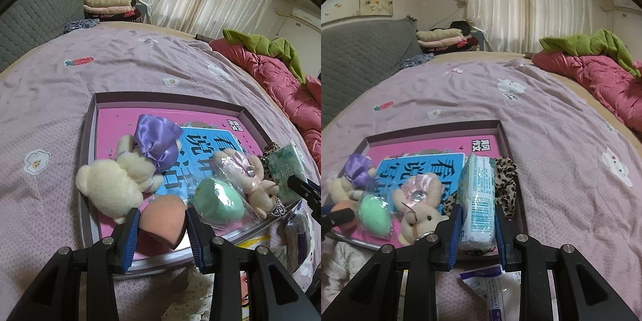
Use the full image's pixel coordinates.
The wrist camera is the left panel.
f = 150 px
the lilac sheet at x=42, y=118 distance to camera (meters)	0.166
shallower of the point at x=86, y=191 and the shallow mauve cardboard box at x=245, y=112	point at x=86, y=191
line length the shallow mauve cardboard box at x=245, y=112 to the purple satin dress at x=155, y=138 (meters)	0.261
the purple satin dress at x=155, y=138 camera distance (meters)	0.124
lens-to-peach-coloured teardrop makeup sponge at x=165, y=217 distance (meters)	0.100
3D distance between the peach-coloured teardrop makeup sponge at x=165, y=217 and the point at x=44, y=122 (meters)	0.203
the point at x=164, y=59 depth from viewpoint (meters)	0.368
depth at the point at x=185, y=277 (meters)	0.101
